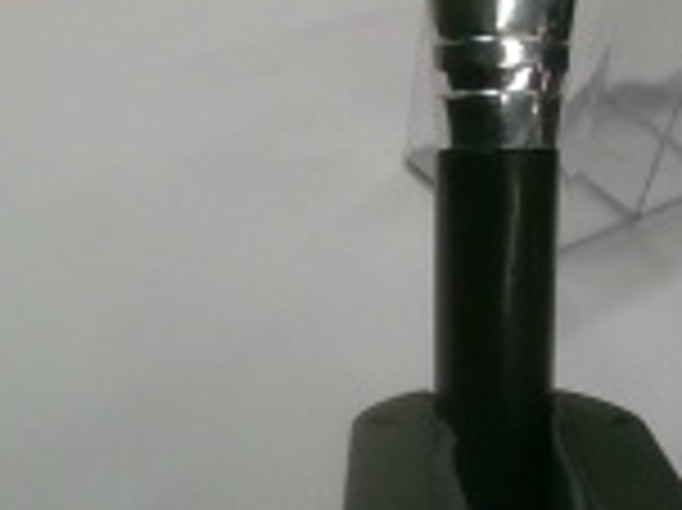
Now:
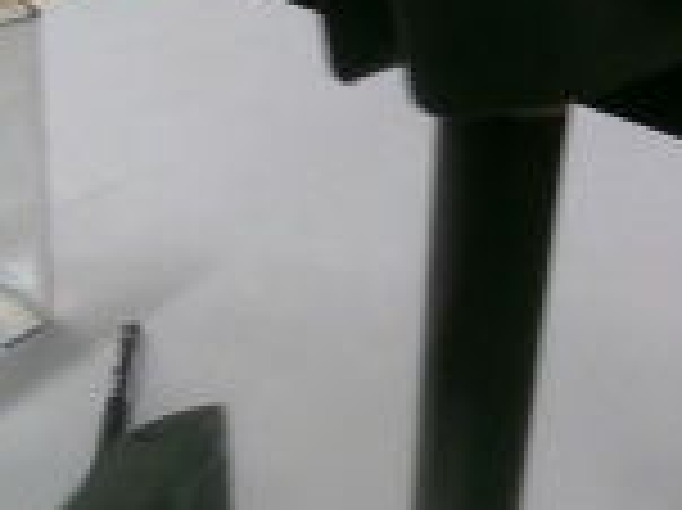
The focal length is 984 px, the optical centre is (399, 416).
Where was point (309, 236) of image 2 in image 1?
out of view
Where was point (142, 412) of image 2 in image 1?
out of view
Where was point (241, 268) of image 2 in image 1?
out of view
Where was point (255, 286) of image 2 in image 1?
out of view
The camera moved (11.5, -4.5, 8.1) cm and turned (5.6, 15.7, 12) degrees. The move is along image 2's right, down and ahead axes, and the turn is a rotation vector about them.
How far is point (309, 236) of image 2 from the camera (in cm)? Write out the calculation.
In image 1: out of view, so can't triangulate
Depth by eye ≈ 33.0 cm
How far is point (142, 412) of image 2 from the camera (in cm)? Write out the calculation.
In image 1: out of view, so can't triangulate
Depth by eye ≈ 25.0 cm
